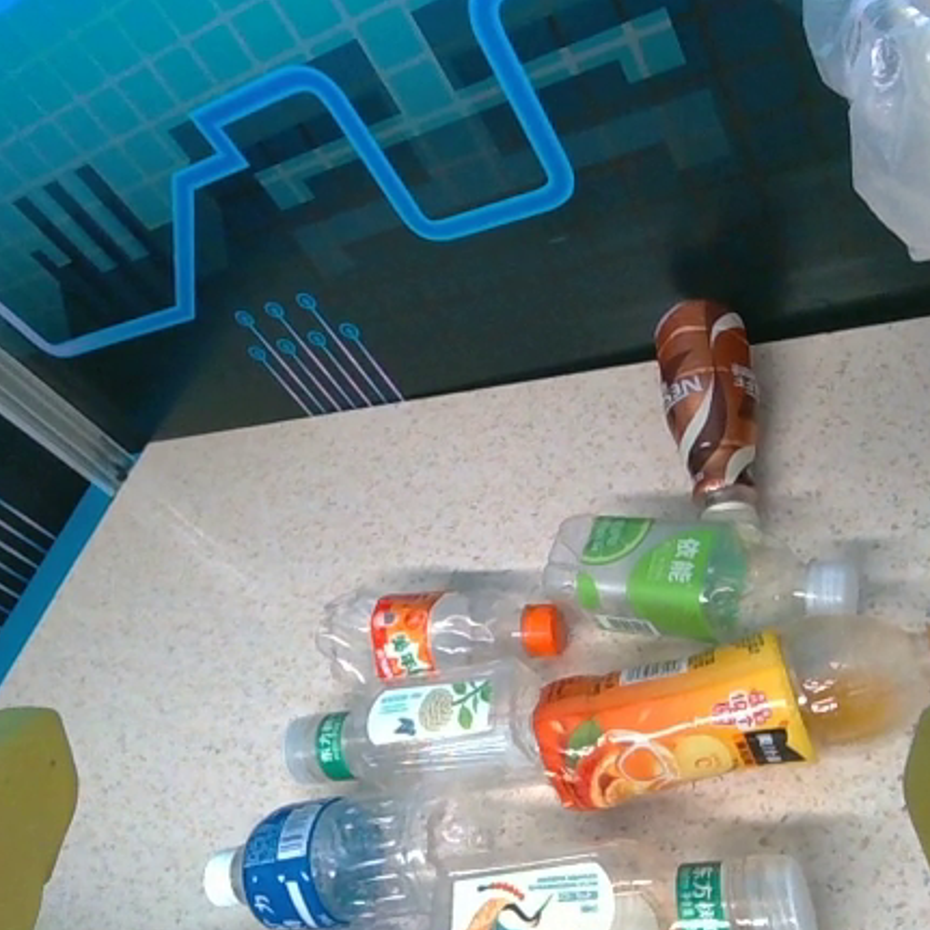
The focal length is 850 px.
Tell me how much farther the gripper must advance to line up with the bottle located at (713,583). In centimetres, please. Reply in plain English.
Roughly 28 cm.
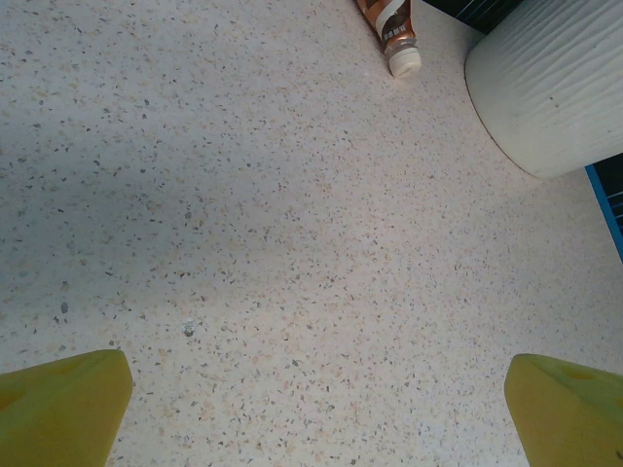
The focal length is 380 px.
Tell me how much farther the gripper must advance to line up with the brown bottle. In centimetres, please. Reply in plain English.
Roughly 38 cm.
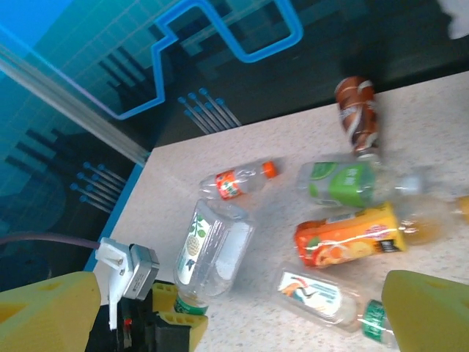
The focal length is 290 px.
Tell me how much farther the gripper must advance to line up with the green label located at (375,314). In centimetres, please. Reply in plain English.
Roughly 13 cm.
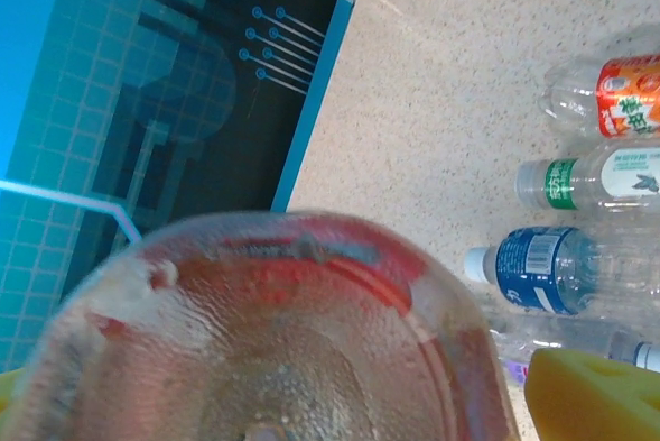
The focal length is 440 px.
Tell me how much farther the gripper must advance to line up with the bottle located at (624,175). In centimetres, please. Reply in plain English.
Roughly 19 cm.
